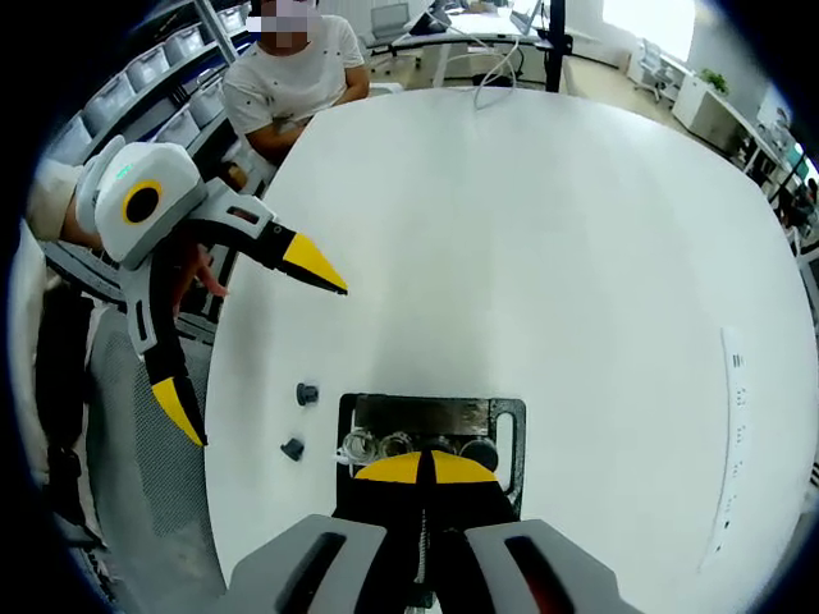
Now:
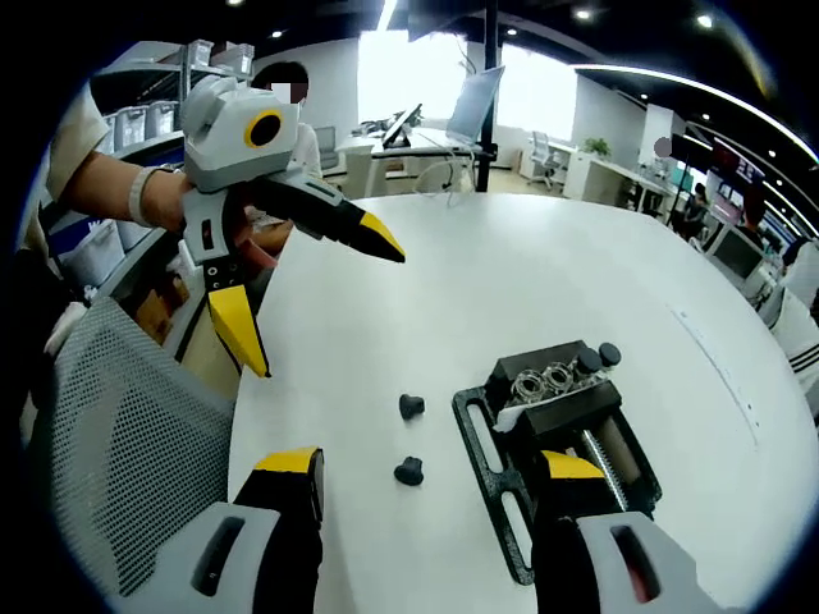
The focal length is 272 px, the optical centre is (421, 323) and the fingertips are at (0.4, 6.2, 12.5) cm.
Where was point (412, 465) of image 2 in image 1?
[293, 446]
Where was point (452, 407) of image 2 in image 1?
[339, 405]
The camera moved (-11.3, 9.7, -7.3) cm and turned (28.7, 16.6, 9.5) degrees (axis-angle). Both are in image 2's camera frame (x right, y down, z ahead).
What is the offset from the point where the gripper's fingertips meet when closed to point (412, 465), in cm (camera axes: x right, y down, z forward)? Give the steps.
In image 1: (293, 446)
Lens distortion: too large to triangulate
Estimated depth ≈ 15.0 cm
Right of the camera ≈ -0.6 cm
Down from the camera ≈ 8.6 cm
From the fingertips = (right, down, depth) − fingertips = (-0.6, 8.6, 15.0) − (0.4, 6.2, 12.5) = (-1.0, 2.4, 2.5) cm
If I closed now, would that point be between the fingertips? no
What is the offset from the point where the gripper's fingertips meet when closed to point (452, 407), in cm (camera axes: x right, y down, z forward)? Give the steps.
In image 1: (339, 405)
Lens distortion: small
With the camera's turn undone = (339, 405) rotated by (-28.7, -16.6, -9.5) degrees = (220, 672)
Disparity in y = 672 − 407 = 265 px
Pixels from centre = 672 − 323 = 349 px
Depth = (focal length × move down − pixels from centre × move ahead) / disparity = (272 × 9.7 − 349 × (-7.3)) / 265 = (2638.4 − (-2547.7)) / 265 = 5186.1 / 265 = 19.6 cm
Right of the camera ≈ 2.3 cm
Down from the camera ≈ 6.3 cm
From the fingertips = (right, down, depth) − fingertips = (2.3, 6.3, 19.6) − (0.4, 6.2, 12.5) = (1.9, 0.1, 7.1) cm
If I closed now, would that point be between the fingertips? no
